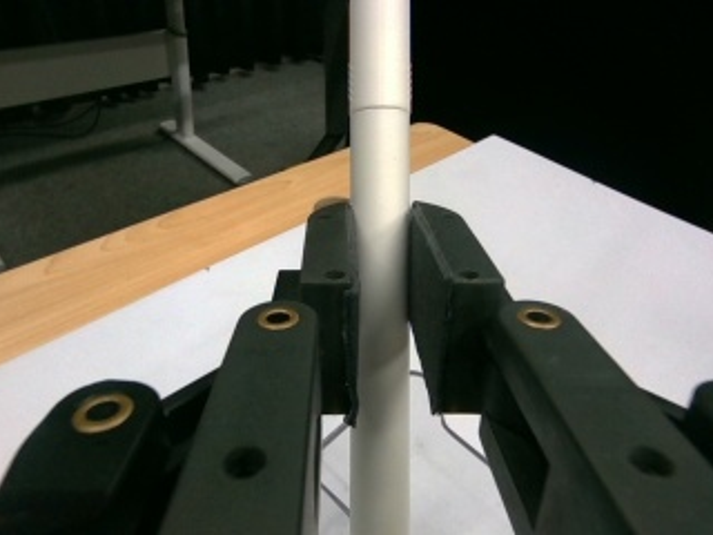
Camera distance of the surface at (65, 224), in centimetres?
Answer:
134.7 cm, roughly.
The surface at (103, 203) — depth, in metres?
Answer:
Maybe 1.439 m.
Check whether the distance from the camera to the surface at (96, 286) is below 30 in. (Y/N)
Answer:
Y
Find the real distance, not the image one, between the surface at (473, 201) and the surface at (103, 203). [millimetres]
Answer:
~1322 mm
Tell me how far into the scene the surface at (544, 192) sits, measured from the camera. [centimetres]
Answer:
Somewhere near 49.0 cm.
